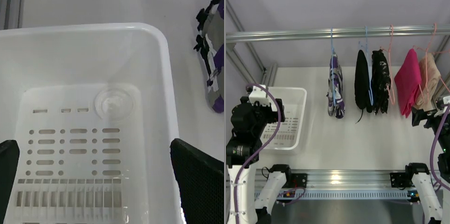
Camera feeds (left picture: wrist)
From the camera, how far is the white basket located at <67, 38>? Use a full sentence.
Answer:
The white basket located at <67, 38> sits 38.2 cm from the camera.
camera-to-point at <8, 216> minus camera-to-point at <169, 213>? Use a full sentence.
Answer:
Relative to the camera, the point at <8, 216> is deeper than the point at <169, 213> by 10.6 cm.
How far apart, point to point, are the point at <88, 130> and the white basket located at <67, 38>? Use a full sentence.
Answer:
A straight line from the point at <88, 130> to the white basket located at <67, 38> would be 16.6 cm long.
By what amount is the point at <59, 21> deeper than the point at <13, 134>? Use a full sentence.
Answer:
The extra depth of the point at <59, 21> over the point at <13, 134> is 12.4 cm.
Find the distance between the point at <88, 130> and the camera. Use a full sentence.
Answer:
In camera coordinates, the point at <88, 130> has a depth of 46.6 cm.
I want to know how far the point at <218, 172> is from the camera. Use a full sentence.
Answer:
The distance from the camera to the point at <218, 172> comes out to 9.6 cm.
